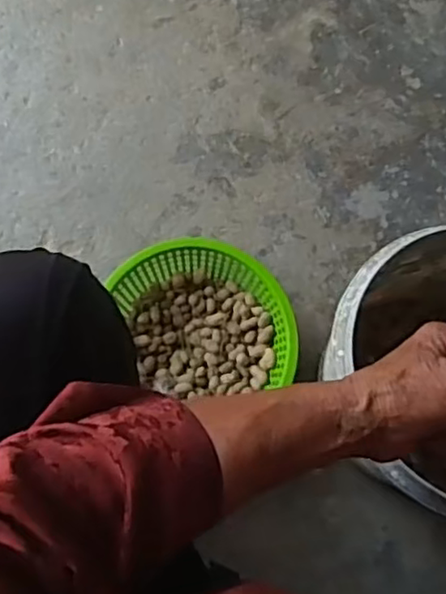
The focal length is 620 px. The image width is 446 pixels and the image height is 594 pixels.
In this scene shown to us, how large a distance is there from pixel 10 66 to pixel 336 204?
55.3cm

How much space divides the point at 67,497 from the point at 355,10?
91.2cm

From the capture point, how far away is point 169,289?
813mm

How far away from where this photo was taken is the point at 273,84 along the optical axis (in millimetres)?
933

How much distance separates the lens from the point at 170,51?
3.111 ft

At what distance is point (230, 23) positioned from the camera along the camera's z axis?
3.171ft

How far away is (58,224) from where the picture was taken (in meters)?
0.871

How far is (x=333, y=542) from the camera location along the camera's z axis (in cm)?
78.5

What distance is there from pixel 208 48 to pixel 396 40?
0.304 m

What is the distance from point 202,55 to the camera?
0.946 m

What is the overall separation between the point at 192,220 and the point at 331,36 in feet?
1.267

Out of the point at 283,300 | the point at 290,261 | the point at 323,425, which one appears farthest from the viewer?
the point at 290,261

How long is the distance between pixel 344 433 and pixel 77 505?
156 mm

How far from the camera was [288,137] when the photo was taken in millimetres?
911

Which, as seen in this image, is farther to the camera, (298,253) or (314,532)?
(298,253)

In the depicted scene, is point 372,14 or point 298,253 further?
point 372,14

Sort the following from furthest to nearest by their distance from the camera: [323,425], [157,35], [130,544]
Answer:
[157,35]
[323,425]
[130,544]

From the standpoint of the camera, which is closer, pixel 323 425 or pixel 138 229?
pixel 323 425

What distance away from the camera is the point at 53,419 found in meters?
0.374

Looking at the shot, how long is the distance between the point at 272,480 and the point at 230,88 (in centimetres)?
69.5

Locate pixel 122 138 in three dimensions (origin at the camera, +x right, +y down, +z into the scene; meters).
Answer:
(-0.150, -0.239, 0.904)

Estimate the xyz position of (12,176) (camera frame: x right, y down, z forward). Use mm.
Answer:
(-309, -178, 889)

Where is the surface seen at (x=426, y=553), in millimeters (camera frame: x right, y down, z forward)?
(230, 286, 777)
